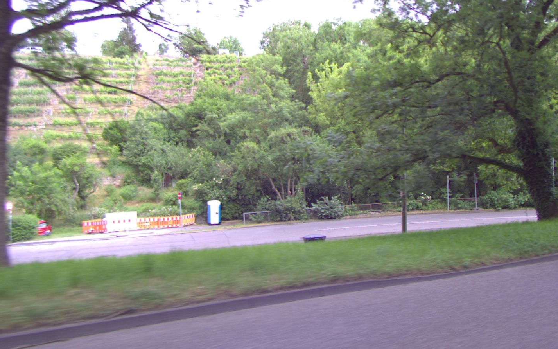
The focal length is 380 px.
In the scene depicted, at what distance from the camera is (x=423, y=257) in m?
6.42

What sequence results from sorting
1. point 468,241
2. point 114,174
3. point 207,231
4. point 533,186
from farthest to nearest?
1. point 114,174
2. point 207,231
3. point 533,186
4. point 468,241

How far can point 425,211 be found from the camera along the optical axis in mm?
30760

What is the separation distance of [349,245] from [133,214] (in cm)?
3291

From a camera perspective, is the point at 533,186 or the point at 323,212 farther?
the point at 323,212

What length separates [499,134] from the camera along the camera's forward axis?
1730 centimetres

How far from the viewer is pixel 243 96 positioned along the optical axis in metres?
41.0

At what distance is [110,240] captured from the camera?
26.3m

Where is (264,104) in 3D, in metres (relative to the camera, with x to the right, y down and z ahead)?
(-1.34, -6.28, 36.32)

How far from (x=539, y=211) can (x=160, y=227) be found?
1110 inches

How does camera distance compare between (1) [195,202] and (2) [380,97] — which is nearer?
(2) [380,97]

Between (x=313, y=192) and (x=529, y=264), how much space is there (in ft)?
117

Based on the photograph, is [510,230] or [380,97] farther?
[380,97]

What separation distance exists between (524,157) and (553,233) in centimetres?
564

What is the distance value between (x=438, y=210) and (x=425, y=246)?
83.5 feet

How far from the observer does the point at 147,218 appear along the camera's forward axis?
111 feet

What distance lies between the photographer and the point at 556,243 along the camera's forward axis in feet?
26.9

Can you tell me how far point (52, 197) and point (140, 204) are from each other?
8937mm

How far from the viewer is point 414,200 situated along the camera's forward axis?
31.8 metres

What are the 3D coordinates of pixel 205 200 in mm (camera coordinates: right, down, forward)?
(-7304, 2427, 38293)

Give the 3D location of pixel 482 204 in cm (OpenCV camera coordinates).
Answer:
(1701, 236, 3167)

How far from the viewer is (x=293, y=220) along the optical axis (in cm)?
2978

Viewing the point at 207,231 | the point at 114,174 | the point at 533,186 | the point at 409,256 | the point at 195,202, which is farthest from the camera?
the point at 114,174
